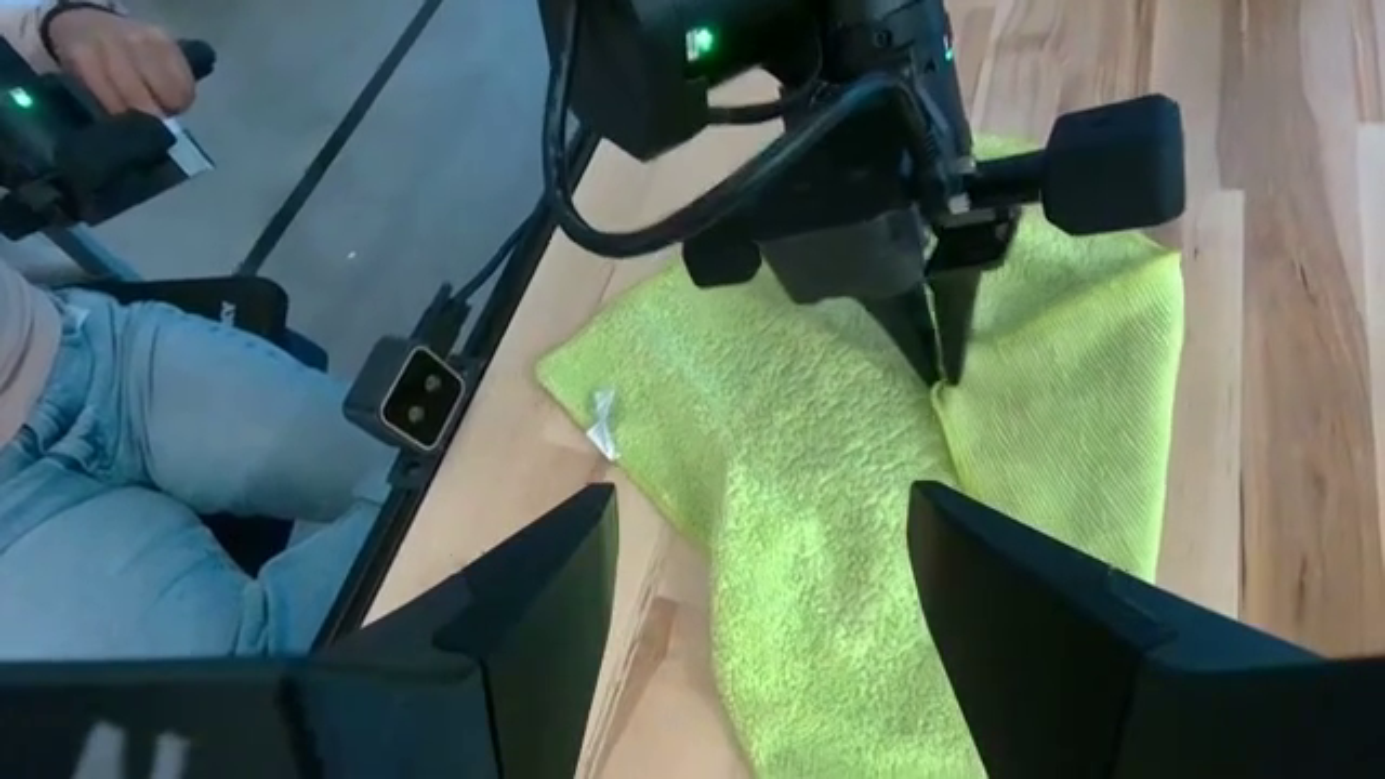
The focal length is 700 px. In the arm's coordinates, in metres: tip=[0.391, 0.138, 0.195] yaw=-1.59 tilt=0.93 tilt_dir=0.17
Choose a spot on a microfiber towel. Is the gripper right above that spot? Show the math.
Microfiber towel: at (782, 425)
Going straight down, the gripper lands at: (847, 698)
Gap right in the image ≈ -0.018 m
Gap up in the image ≈ 0.123 m
Image right, in the arm's axes = (cos(yaw), sin(yaw)) = (cos(-1.59), sin(-1.59)) = (-0.019, -1.000)
Image up, in the arm's axes = (-sin(yaw), cos(yaw)) = (1.000, -0.019)
Move = gap right · image right + gap up · image up = -0.018 · (-0.019, -1.000) + 0.123 · (1.000, -0.019) = (0.123, 0.016) m
New position = tip + move = (0.391, 0.138) + (0.123, 0.016) = (0.514, 0.154) m
Distance to move = √(0.123² + 0.016²) = 0.124 m
Lined up (within 0.02 m)? 0.124 ≥ 0.02, so no
